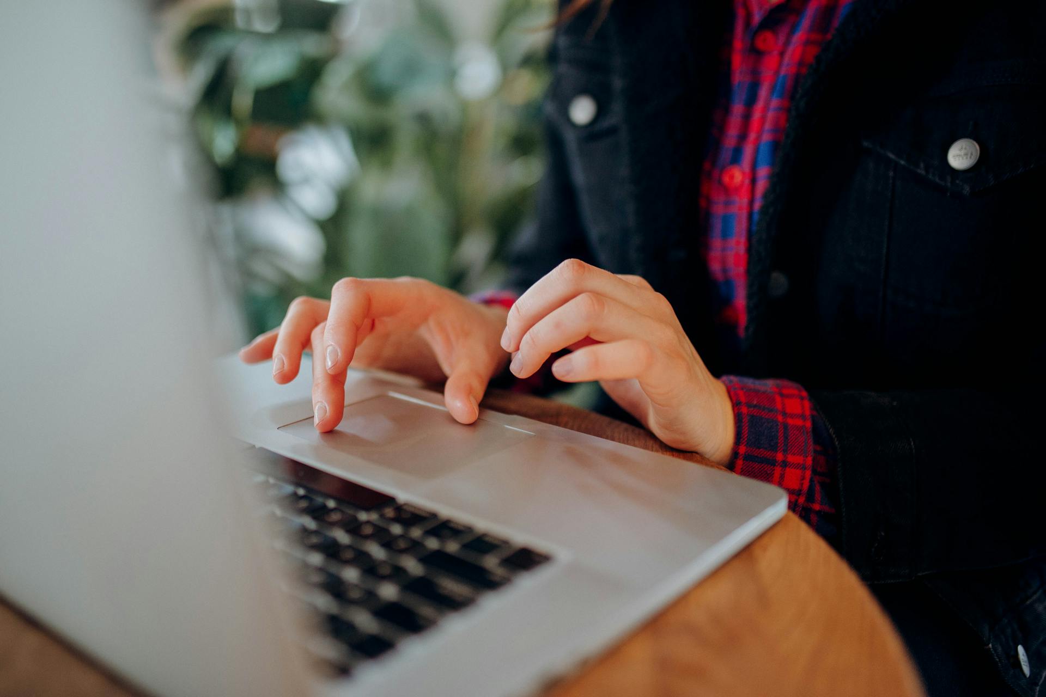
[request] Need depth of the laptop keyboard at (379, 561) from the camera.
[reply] ~13.5in
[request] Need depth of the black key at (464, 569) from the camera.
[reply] ~13.3in
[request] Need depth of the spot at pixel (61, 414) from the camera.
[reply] ~11.7in
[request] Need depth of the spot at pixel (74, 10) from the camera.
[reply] ~10.3in
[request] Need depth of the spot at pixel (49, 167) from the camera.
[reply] ~10.9in
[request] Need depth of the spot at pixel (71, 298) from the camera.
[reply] ~11.1in
